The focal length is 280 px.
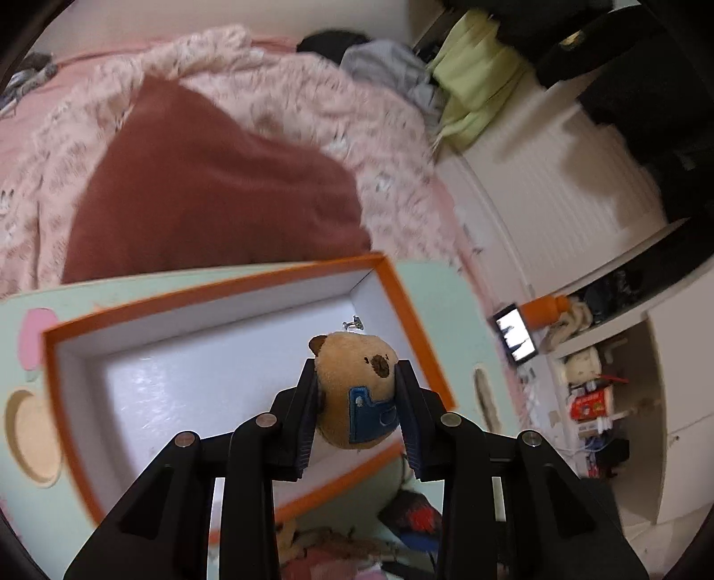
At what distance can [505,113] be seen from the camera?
1.992 ft

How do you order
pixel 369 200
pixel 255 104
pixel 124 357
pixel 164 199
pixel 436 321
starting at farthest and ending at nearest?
pixel 369 200 → pixel 255 104 → pixel 436 321 → pixel 164 199 → pixel 124 357

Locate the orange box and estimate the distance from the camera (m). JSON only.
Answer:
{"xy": [404, 295], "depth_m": 0.198}

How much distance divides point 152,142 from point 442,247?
56.6cm

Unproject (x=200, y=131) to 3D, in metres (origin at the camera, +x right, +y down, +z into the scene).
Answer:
(-0.146, -0.158, 0.193)

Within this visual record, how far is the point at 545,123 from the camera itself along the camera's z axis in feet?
1.678

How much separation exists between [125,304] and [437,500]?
0.295 m

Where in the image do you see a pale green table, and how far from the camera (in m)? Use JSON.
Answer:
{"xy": [440, 292], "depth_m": 0.326}

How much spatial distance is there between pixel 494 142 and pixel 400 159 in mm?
345

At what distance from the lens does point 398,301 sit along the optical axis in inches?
8.03

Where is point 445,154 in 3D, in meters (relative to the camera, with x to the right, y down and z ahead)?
(0.316, -0.507, 0.828)

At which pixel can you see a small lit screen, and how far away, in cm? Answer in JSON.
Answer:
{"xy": [516, 335], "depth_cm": 59.5}

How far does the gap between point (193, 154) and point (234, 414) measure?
0.713ft

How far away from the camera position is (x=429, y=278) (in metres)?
0.326

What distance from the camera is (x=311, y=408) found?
0.329 feet

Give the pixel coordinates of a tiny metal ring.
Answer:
[354, 322]

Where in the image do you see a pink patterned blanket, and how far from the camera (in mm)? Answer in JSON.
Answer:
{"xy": [357, 116], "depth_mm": 598}

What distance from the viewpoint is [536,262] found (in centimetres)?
62.8

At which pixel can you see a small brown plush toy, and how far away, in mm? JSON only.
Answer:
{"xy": [357, 393], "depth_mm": 112}

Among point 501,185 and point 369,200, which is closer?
point 369,200

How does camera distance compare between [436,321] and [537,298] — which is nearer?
[436,321]

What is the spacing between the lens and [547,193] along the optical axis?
56.8 centimetres

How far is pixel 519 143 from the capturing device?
1.974 ft
